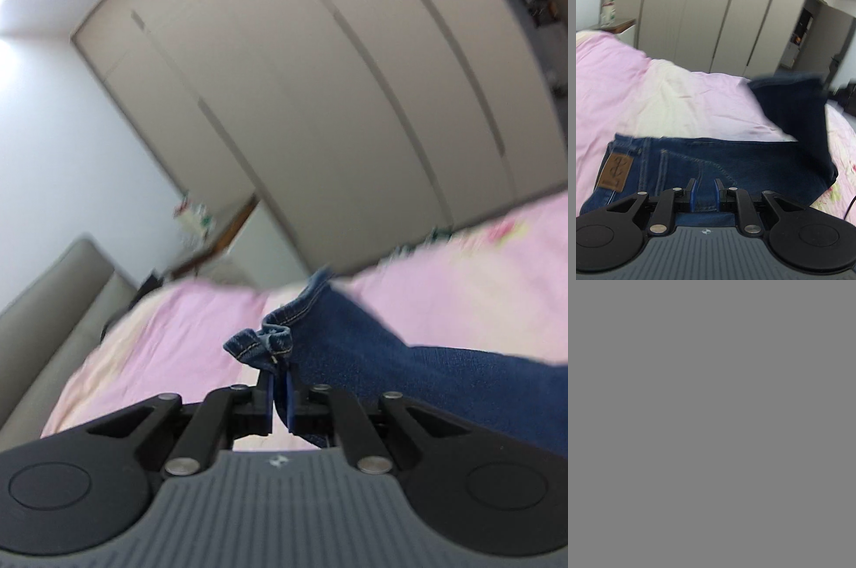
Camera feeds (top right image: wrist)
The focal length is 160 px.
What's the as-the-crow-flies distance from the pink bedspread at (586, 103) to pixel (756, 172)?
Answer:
0.44 meters
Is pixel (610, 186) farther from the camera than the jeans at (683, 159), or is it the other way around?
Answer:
the jeans at (683, 159)
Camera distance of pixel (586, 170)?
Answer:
0.22 meters
